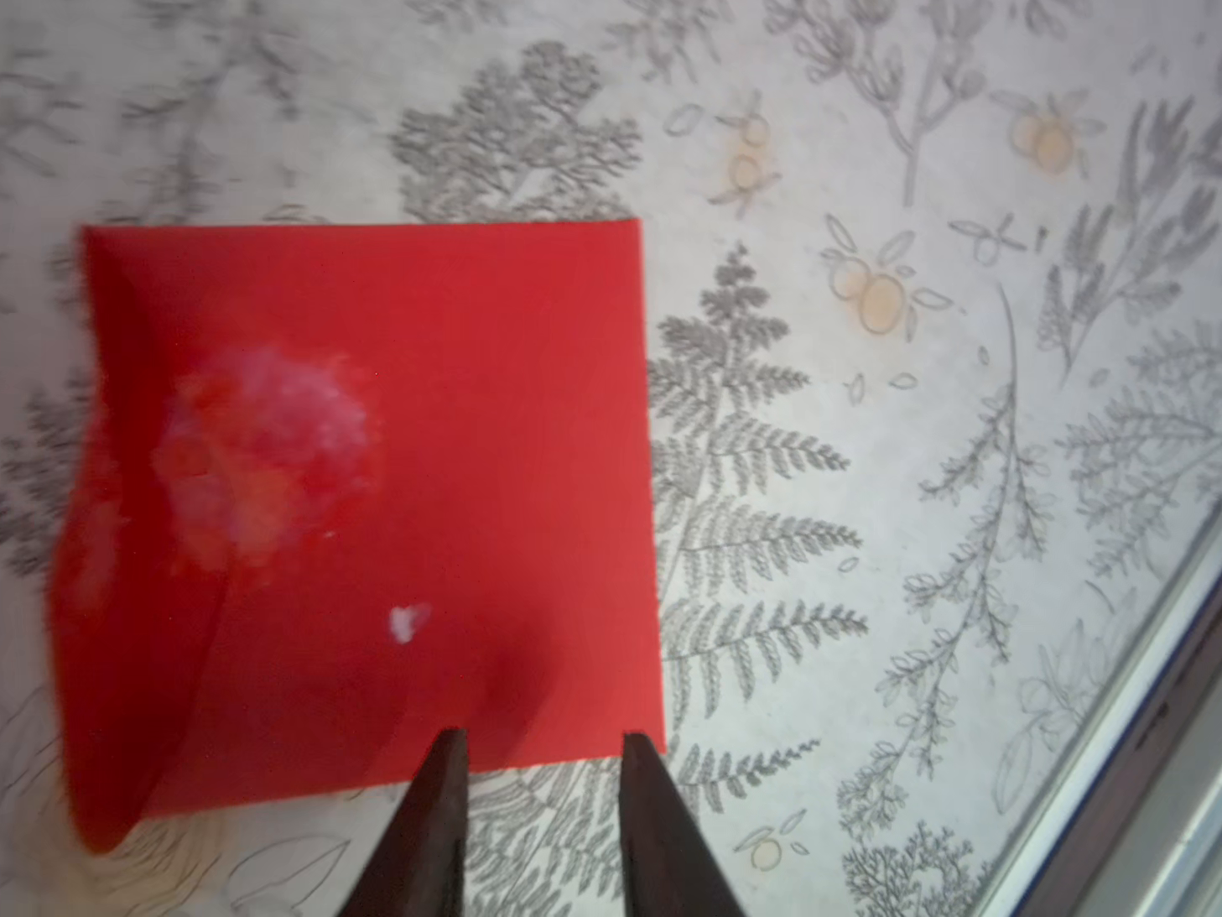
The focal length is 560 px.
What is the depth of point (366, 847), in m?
0.118
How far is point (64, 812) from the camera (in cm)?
11.0
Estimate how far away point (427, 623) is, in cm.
11.8
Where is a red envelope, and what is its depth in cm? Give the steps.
Position in the image: (356, 562)
Edge pixels: (60, 540), (650, 512)
Apparent size = √((650 − 60)² + (540 − 512)²) = 591 px
True size ≈ 11.6 cm
Depth = focal length × true size / apparent size = 560 × 11.6 / 591 = 11.0 cm
